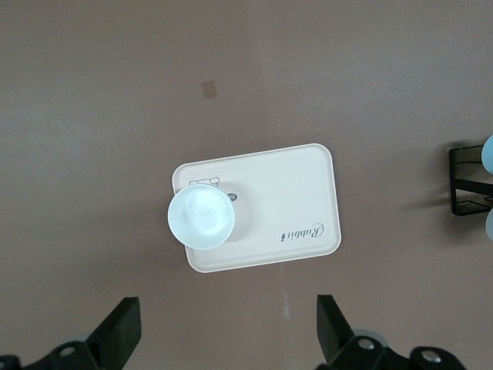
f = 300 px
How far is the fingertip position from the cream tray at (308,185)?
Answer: About 17.1 inches
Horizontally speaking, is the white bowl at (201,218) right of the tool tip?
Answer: Nope
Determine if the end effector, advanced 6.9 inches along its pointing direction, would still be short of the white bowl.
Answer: Yep
